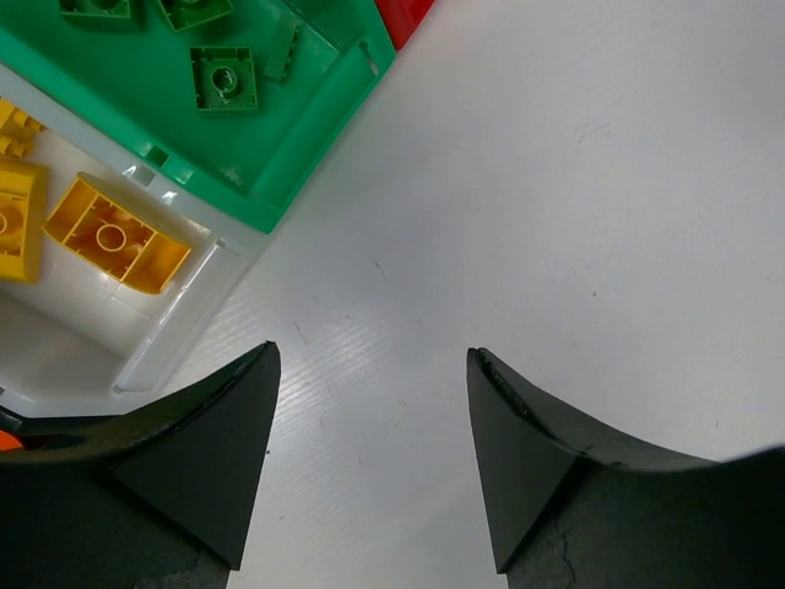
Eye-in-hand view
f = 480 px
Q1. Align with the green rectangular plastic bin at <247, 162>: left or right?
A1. Hmm, left.

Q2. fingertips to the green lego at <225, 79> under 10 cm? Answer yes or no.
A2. no

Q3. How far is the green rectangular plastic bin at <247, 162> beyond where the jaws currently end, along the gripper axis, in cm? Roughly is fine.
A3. Something like 15 cm.

